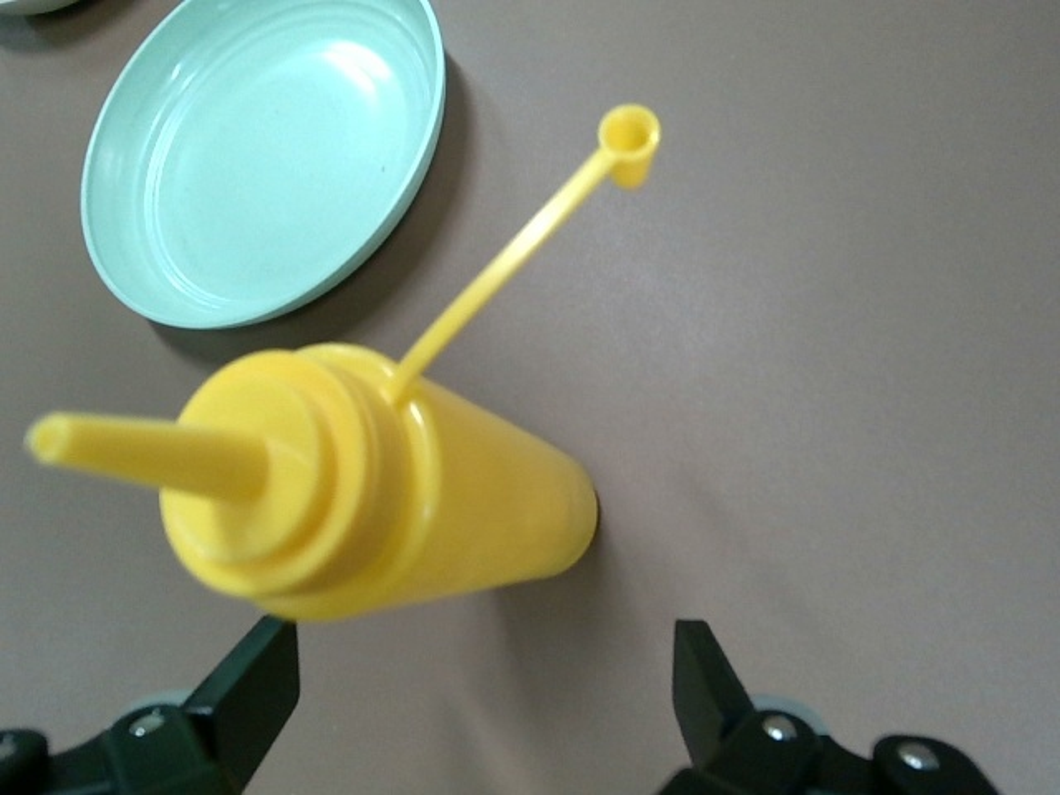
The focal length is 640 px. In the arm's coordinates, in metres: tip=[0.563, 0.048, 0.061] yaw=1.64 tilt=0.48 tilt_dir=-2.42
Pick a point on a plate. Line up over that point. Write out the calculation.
Plate: pixel (262, 144)
Where the gripper would land: (559, 615)
Offset right in the image ≈ -0.147 m
Offset up in the image ≈ 0.223 m
Image right, in the arm's axes = (cos(yaw), sin(yaw)) = (cos(1.64), sin(1.64)) = (-0.069, 0.998)
Image up, in the arm's axes = (-sin(yaw), cos(yaw)) = (-0.998, -0.069)
Move = offset right × image right + offset up × image up = -0.147 × (-0.069, 0.998) + 0.223 × (-0.998, -0.069) = (-0.212, -0.162) m
Goal = tip + move = (0.563, 0.048) + (-0.212, -0.162) = (0.351, -0.114) m
Length of the move = √((-0.212)² + (-0.162)²) = 0.267 m
Lined up already (within 0.02 m)? 0.267 ≥ 0.02, so no
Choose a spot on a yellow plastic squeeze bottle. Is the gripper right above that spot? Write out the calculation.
Yellow plastic squeeze bottle: pixel (337, 487)
Where the gripper would land: (559, 615)
Offset right in the image ≈ 0.008 m (measured in the arm's xy plane; from this camera angle, the point appears left of the landing spot)
Offset up in the image ≈ 0.028 m
Image right, in the arm's axes = (cos(yaw), sin(yaw)) = (cos(1.64), sin(1.64)) = (-0.069, 0.998)
Image up, in the arm's axes = (-sin(yaw), cos(yaw)) = (-0.998, -0.069)
Move = offset right × image right + offset up × image up = 0.008 × (-0.069, 0.998) + 0.028 × (-0.998, -0.069) = (-0.028, 0.006) m
Goal = tip + move = (0.563, 0.048) + (-0.028, 0.006) = (0.535, 0.054) m
Length of the move = √((-0.028)² + 0.006²) = 0.029 m
Lined up (within 0.02 m)? 0.029 ≥ 0.02, so no
